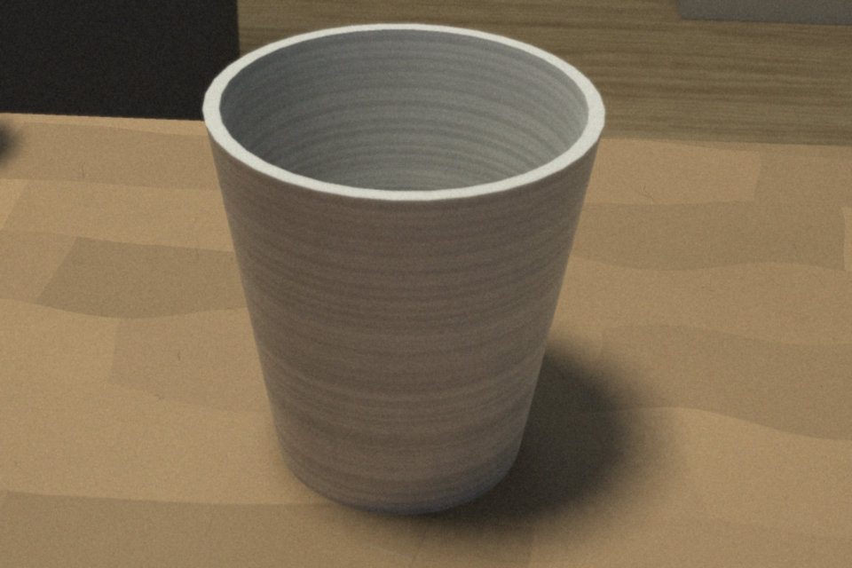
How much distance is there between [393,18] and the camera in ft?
8.760

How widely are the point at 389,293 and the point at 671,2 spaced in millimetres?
2616

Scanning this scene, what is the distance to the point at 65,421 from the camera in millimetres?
318

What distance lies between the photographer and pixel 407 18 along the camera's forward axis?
267.2 cm

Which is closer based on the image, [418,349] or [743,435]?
[418,349]

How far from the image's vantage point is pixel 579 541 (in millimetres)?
289

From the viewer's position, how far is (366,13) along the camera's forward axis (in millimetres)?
2685

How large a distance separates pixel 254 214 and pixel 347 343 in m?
0.030

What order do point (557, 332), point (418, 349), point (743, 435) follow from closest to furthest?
point (418, 349), point (743, 435), point (557, 332)

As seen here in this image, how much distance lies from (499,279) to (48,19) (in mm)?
1303

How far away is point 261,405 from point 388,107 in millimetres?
73

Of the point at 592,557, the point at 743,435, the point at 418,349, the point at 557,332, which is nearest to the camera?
the point at 418,349

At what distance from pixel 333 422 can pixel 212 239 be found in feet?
0.385

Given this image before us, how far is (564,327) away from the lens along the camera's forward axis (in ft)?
1.159

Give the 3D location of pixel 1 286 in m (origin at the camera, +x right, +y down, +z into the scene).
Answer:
(-0.108, 0.001, 0.363)

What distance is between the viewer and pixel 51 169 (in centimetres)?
41.5

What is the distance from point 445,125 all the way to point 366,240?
6.9cm

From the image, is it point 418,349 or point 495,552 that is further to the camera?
point 495,552

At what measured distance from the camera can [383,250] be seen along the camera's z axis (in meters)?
0.249

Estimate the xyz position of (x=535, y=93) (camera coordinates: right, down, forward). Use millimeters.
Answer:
(23, -39, 295)

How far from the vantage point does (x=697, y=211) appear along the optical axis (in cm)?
40.3

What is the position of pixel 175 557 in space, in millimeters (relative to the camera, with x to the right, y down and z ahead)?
(-49, 54, 283)

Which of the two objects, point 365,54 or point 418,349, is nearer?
point 418,349
